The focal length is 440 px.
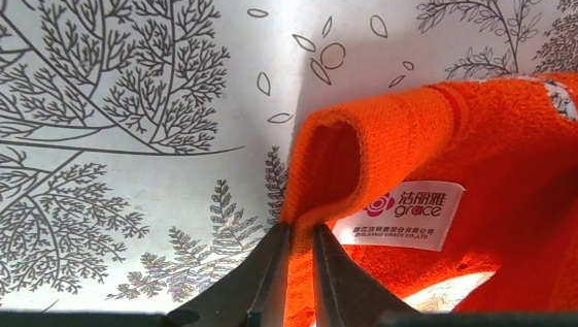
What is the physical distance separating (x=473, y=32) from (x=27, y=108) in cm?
11.7

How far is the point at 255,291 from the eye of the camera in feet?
0.287

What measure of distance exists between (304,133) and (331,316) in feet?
0.186

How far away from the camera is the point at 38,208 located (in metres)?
0.109

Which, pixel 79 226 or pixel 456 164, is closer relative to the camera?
pixel 79 226

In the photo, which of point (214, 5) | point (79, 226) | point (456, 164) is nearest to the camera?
point (214, 5)

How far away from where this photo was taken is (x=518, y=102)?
126 mm

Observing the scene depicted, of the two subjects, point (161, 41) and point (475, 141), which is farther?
point (475, 141)

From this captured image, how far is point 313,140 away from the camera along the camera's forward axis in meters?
0.120

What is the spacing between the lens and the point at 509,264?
18.0cm

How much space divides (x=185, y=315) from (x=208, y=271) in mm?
79

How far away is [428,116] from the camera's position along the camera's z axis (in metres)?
0.112

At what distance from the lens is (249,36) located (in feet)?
0.336

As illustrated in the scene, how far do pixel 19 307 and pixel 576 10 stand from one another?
0.193 metres

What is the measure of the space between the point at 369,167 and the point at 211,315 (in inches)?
2.01

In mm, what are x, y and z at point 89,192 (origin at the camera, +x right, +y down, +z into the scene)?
(-50, 7, 112)

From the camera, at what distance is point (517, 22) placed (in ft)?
0.434

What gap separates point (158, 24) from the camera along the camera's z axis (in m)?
0.093

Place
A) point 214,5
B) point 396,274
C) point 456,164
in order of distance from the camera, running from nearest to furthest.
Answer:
point 214,5 < point 456,164 < point 396,274

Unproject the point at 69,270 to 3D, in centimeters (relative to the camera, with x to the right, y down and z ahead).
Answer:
(-6.1, 3.0, 12.6)

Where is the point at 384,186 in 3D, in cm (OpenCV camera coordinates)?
(2.5, 0.6, 11.5)

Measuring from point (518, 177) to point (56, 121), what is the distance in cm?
14.0

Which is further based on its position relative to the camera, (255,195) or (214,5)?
(255,195)
